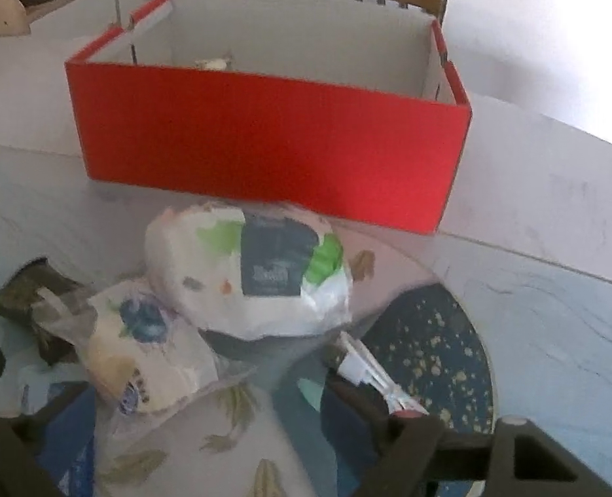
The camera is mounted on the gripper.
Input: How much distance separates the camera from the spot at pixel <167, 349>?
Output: roughly 213 mm
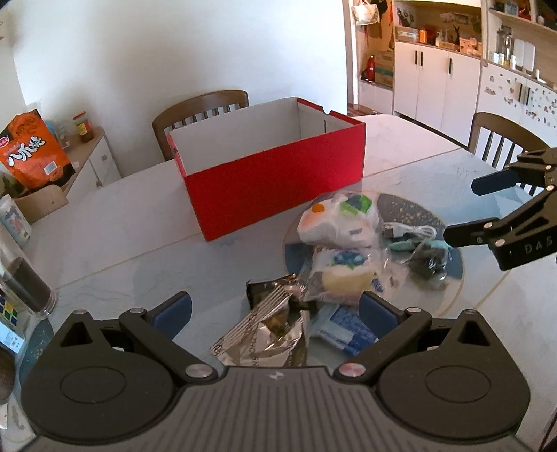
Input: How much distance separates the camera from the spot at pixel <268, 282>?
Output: roughly 265 mm
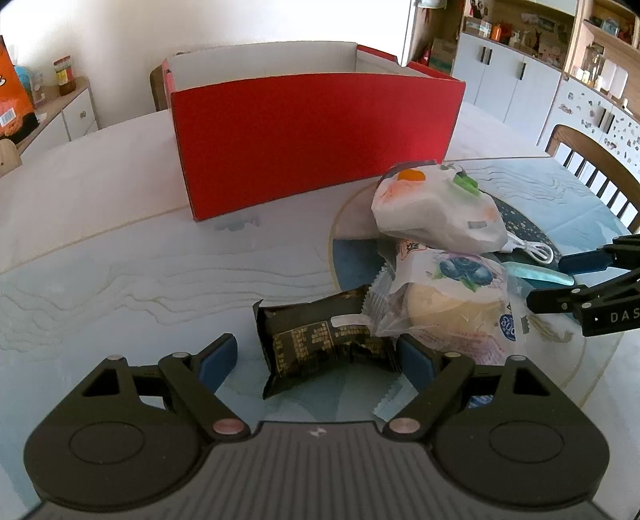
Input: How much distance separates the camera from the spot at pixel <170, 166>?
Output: roughly 281 mm
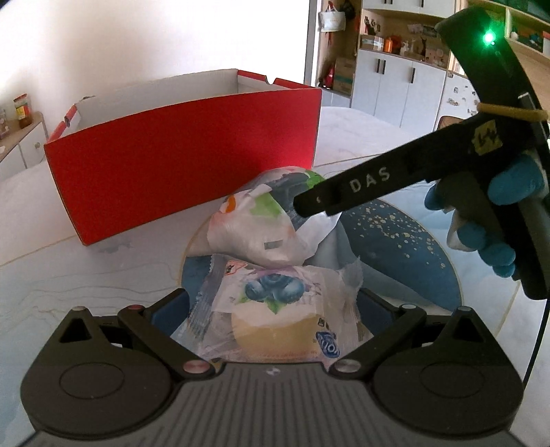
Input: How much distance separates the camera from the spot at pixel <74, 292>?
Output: roughly 161 mm
